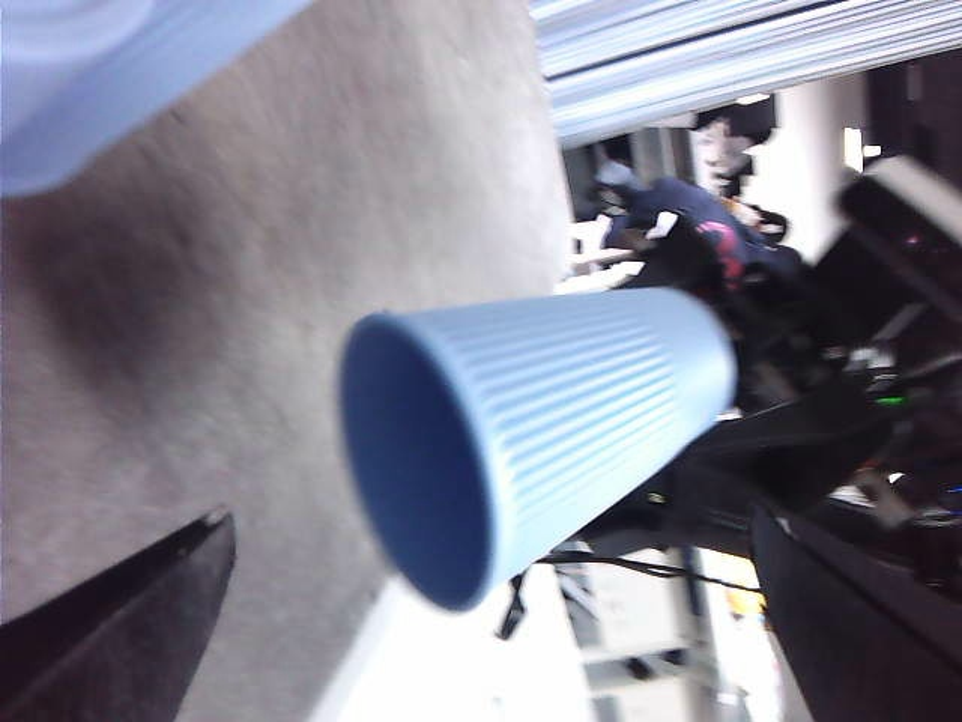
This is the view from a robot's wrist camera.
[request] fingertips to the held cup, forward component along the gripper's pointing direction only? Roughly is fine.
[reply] Roughly 22 millimetres.
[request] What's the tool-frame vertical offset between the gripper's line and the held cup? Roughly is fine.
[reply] 7 millimetres up.
